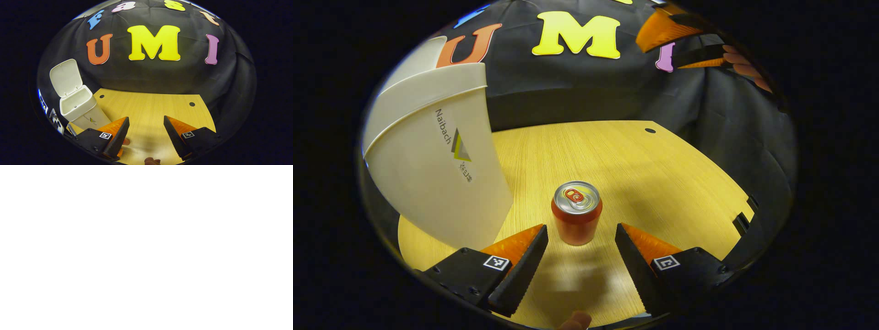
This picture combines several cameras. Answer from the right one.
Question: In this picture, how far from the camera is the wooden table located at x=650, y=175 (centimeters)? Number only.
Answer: 35.4

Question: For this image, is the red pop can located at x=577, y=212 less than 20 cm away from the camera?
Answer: yep

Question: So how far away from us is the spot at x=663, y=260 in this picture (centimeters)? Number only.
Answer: 6.4

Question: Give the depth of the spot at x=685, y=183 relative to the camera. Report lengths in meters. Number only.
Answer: 0.329

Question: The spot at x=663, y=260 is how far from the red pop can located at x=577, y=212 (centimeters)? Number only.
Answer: 10.0

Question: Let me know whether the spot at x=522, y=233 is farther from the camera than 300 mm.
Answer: nope

